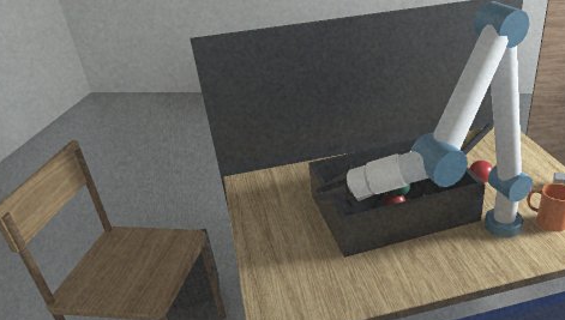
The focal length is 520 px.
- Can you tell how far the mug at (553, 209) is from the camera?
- 1.25m.
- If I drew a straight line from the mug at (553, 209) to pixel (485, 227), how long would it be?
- 0.18m.
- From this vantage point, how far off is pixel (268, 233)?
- 1.43m.
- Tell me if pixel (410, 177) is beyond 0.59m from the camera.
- Yes.
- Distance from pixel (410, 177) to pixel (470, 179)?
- 0.48m.
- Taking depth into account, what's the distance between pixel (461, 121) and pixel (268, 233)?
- 0.68m.
